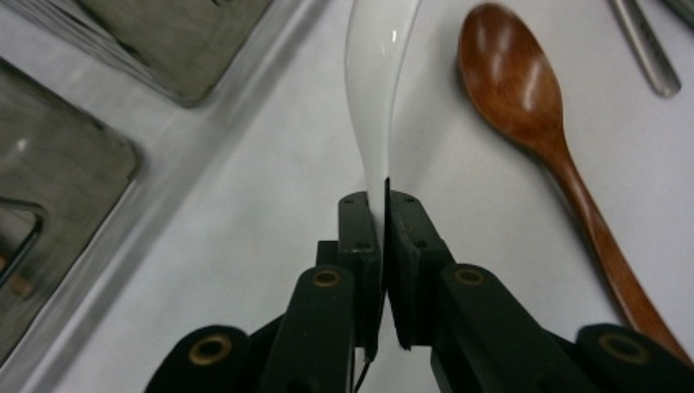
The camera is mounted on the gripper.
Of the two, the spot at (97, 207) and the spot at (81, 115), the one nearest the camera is the spot at (81, 115).
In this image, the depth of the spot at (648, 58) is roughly 17 centimetres.
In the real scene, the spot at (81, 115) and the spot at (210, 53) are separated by 5 centimetres, point to point.
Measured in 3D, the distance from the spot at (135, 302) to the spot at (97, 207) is 4 centimetres.
